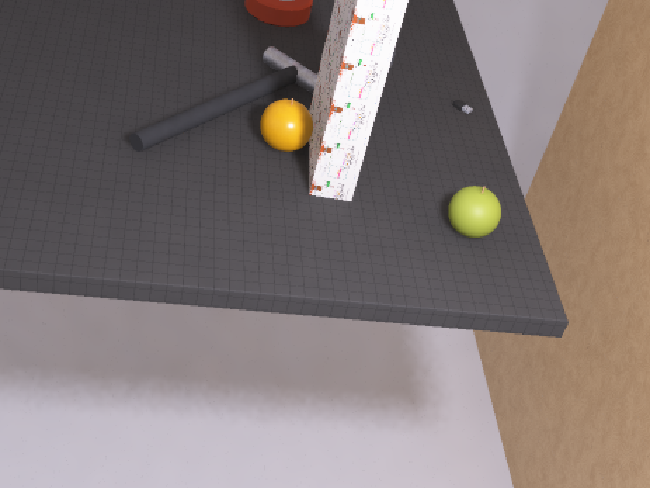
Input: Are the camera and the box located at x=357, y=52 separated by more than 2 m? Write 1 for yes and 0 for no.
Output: 0
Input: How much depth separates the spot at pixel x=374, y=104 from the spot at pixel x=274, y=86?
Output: Roughly 0.23 m
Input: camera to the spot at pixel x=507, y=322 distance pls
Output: Roughly 1.19 m
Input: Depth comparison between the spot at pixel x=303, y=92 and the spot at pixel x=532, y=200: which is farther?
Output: The spot at pixel x=532, y=200
